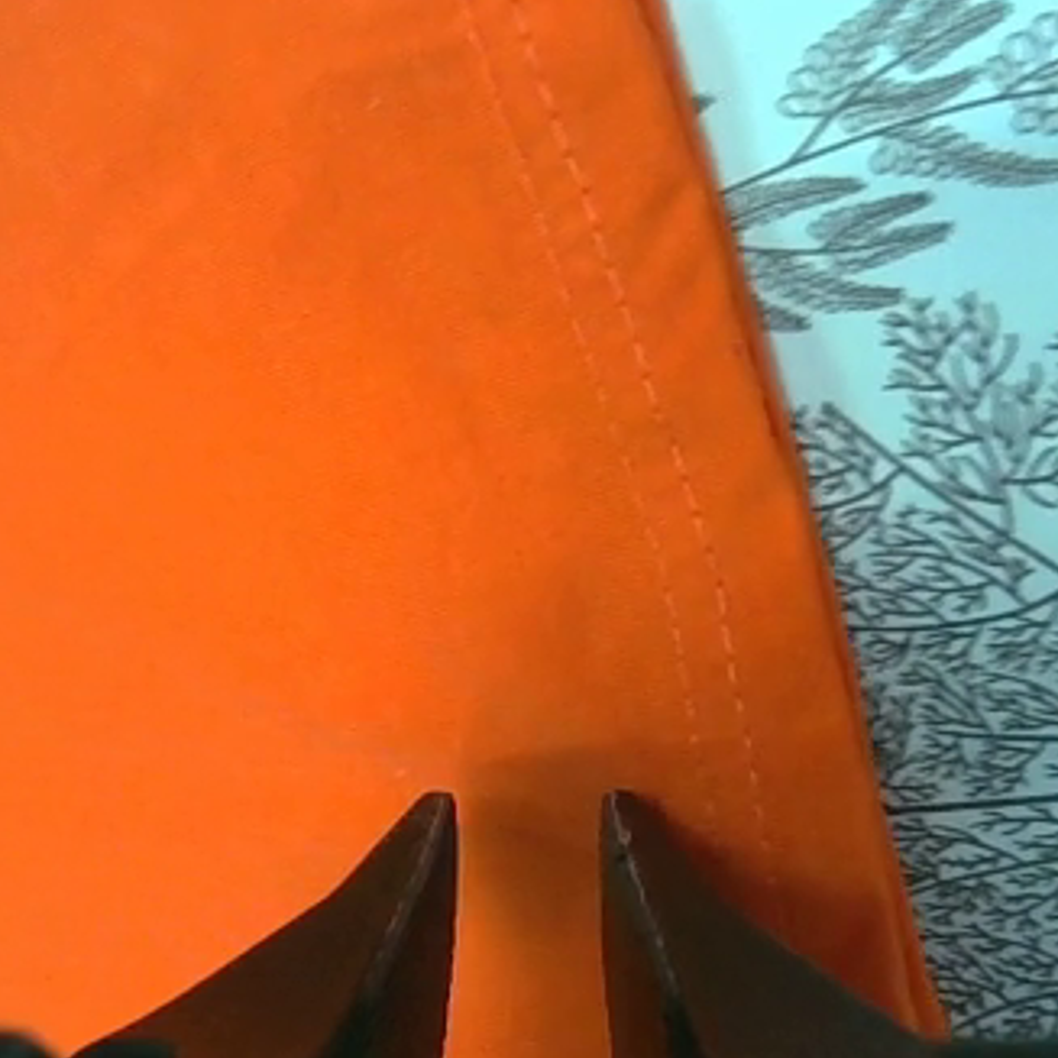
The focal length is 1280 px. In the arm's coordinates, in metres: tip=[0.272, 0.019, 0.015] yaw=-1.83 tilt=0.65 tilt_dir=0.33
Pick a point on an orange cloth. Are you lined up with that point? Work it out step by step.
Orange cloth: at (131, 351)
Where the gripper would land if lowered straight down: (553, 793)
Gap right in the image: about -0.058 m
Gap up in the image: about 0.051 m
Image right, in the arm's axes = (cos(yaw), sin(yaw)) = (cos(-1.83), sin(-1.83)) = (-0.256, -0.967)
Image up, in the arm's axes = (-sin(yaw), cos(yaw)) = (0.967, -0.256)
Move = gap right * image right + gap up * image up = -0.058 * (-0.256, -0.967) + 0.051 * (0.967, -0.256) = (0.064, 0.043) m
Target = tip + move = (0.272, 0.019) + (0.064, 0.043) = (0.336, 0.062) m
Length of the move = sqrt(0.064^2 + 0.043^2) = 0.077 m
Lined up (within 0.02 m)? 0.077 >= 0.02, so no
